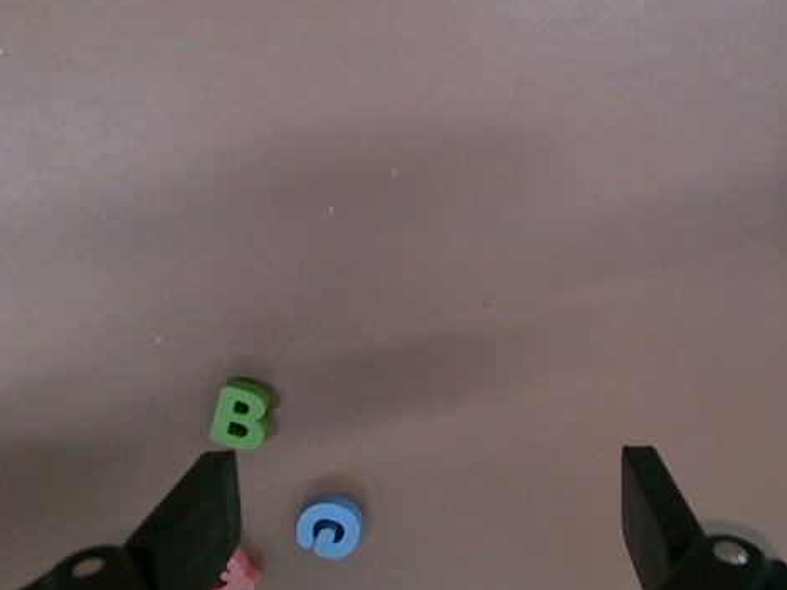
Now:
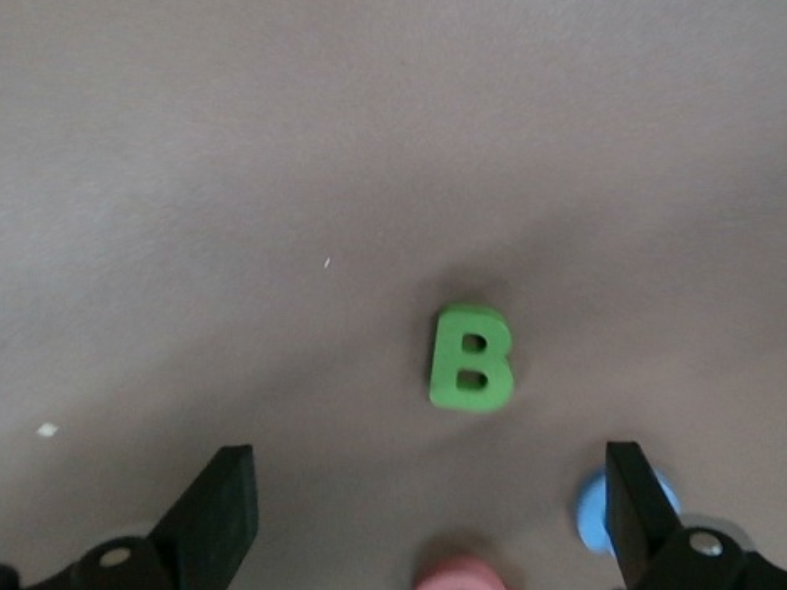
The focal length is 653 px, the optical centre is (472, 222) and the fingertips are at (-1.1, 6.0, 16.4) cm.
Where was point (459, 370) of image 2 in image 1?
[231, 422]
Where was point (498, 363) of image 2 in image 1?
[254, 422]
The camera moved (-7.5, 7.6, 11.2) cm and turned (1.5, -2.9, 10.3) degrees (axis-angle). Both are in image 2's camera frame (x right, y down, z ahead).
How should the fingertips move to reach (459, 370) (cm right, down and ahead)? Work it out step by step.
Match in image 1: (231, 422)
Lens distortion: small
With the camera's turn undone = (231, 422) rotated by (-1.5, 2.9, -10.3) degrees = (306, 474)
Parallax in x = 306 - 459 = -153 px
Pixels from centre = 306 - 472 = -166 px
Depth = (focal length * move right - pixels from centre * move ahead) / parallax = (653 * (-7.5) - (-166) * 11.2) / (-153) = (-4897.5 - (-1859.2)) / (-153) = -3038.3 / (-153) = 19.9 cm
Right of the camera = (x - centre x) * depth / focal length = (459 - 472) * 19.9 / 653 = -0.4 cm
Down from the camera = (y - centre y) * depth / focal length = (370 - 222) * 19.9 / 653 = 4.5 cm
Offset = (right, down, depth) - fingertips = (-0.4, 4.5, 19.9) - (-1.1, 6.0, 16.4) = (0.7, -1.5, 3.5) cm
Would closing now pinch that exact spot? no
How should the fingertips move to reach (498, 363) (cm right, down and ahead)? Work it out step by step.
Match in image 1: (254, 422)
Lens distortion: small
With the camera's turn undone = (254, 422) rotated by (-1.5, 2.9, -10.3) degrees = (329, 471)
Parallax in x = 329 - 498 = -169 px
Pixels from centre = 329 - 472 = -143 px
Depth = (focal length * move right - pixels from centre * move ahead) / parallax = (653 * (-7.5) - (-143) * 11.2) / (-169) = (-4897.5 - (-1601.6)) / (-169) = -3295.9 / (-169) = 19.5 cm
Right of the camera = (x - centre x) * depth / focal length = (498 - 472) * 19.5 / 653 = 0.8 cm
Down from the camera = (y - centre y) * depth / focal length = (363 - 222) * 19.5 / 653 = 4.2 cm
Offset = (right, down, depth) - fingertips = (0.8, 4.2, 19.5) - (-1.1, 6.0, 16.4) = (1.9, -1.8, 3.1) cm
Would closing now pinch that exact spot? no
